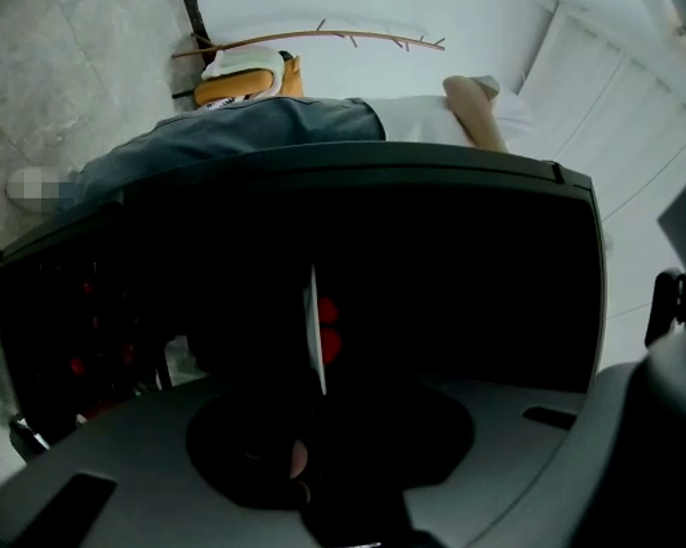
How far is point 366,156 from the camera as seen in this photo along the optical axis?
110 millimetres

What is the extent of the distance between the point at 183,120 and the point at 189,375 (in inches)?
15.06

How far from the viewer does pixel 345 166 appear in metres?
0.109

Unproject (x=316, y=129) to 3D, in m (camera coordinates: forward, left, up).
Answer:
(0.233, 0.033, 0.196)

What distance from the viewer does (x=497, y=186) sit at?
0.402 ft

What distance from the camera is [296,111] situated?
22.1cm

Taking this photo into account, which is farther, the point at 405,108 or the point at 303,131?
the point at 405,108

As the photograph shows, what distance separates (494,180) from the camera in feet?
0.398

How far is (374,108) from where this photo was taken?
0.258 m

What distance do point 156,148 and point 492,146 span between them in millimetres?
571

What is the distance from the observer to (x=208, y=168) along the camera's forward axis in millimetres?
99

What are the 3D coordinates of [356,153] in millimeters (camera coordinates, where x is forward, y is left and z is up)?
(109, -9, 72)

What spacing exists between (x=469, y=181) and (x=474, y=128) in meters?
0.355

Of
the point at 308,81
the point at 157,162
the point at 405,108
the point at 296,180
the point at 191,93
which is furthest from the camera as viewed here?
the point at 308,81

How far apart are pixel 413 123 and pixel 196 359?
544 mm

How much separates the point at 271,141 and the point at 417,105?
289 mm

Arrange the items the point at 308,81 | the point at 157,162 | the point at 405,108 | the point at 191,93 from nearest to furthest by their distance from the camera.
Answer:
the point at 157,162, the point at 405,108, the point at 191,93, the point at 308,81

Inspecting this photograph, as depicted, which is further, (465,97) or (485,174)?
(465,97)

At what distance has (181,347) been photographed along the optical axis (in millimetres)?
267

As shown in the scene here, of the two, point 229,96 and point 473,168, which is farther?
point 229,96

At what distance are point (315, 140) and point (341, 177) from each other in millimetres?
181

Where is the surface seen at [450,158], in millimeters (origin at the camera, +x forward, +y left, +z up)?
(117, -74, 76)

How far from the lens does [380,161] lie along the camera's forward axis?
0.111m
